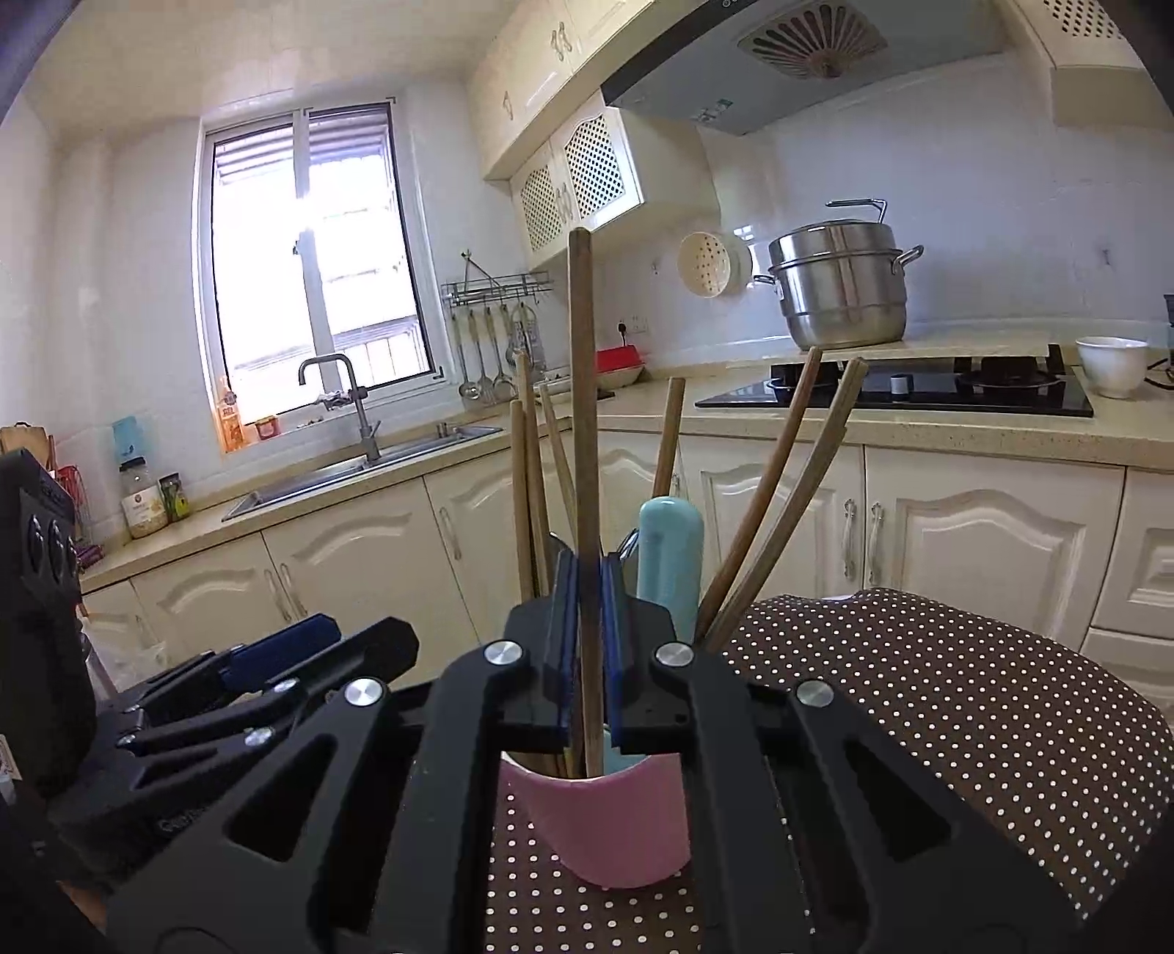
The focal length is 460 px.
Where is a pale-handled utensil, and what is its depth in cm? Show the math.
Location: (483, 382)
Edge pixels: (467, 317), (489, 403)
Size in the image = sqrt((489 - 467)^2 + (403 - 317)^2) = 89 px
Actual size: about 34.4 cm
Depth = focal length * actual size / size in the image = 460 * 34.4 / 89 = 177.8 cm
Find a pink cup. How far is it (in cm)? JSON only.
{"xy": [617, 829], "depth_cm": 13.3}
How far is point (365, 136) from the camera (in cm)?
143.0
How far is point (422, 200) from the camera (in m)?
1.500
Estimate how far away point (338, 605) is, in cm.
93.2
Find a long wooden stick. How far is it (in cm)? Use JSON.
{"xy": [829, 439], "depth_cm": 13.0}
